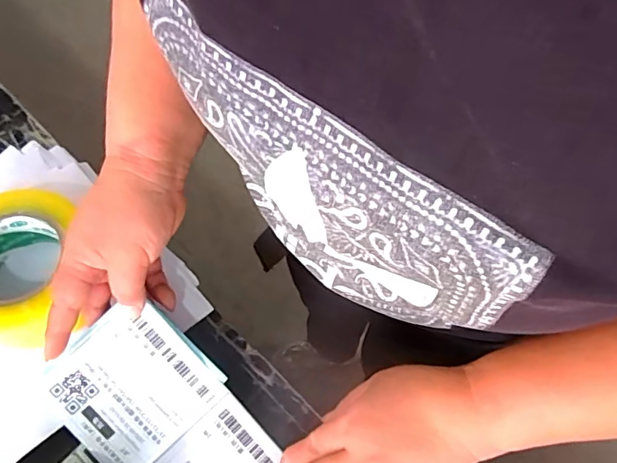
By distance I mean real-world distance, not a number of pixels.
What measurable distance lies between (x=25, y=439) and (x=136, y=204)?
20.1 cm

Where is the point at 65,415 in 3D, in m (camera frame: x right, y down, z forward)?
(-0.177, 0.134, 0.345)

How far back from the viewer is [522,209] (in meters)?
0.183

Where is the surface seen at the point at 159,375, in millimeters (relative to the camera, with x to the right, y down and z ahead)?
(-113, 110, 364)

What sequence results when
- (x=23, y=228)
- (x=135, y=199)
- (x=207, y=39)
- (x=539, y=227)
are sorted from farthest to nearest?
1. (x=23, y=228)
2. (x=135, y=199)
3. (x=207, y=39)
4. (x=539, y=227)

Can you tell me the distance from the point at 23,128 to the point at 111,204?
25.5cm

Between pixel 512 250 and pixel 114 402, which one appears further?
pixel 114 402

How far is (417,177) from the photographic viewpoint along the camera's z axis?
19.7 centimetres

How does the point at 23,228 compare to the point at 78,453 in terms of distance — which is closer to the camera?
the point at 78,453

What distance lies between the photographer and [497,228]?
187mm

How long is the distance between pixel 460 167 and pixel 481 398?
0.560ft

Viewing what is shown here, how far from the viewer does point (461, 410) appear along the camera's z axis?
0.967 feet

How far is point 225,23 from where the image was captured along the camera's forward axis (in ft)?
0.707

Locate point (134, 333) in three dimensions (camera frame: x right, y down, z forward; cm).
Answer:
(-13.1, 7.8, 36.7)

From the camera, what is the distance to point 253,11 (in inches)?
8.25

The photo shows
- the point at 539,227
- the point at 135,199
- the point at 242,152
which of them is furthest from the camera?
the point at 135,199

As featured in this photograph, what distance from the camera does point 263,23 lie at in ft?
0.689

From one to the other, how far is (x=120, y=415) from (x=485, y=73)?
32.8 centimetres

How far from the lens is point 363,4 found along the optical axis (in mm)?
188

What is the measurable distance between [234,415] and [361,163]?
24.4cm

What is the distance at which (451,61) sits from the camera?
175 mm

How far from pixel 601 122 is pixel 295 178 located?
0.124 meters
